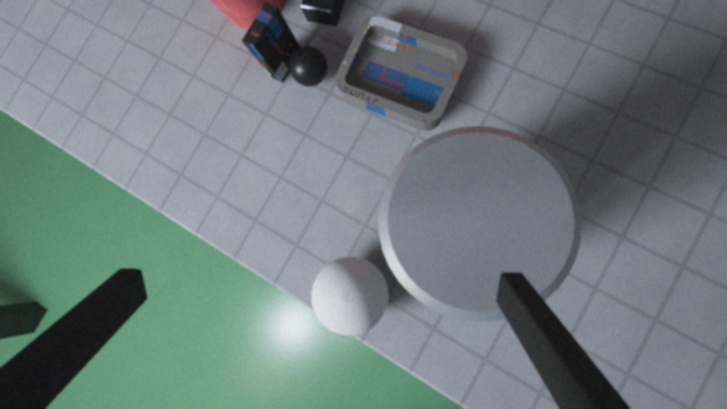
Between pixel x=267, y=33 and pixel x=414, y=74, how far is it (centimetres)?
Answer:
approximately 10.1 centimeters
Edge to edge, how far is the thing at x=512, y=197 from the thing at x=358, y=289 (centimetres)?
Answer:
approximately 1.4 centimeters
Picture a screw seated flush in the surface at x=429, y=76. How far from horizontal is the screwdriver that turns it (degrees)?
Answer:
approximately 90°
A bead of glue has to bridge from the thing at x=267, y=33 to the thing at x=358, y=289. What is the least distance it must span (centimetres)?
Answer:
approximately 14.0 centimeters
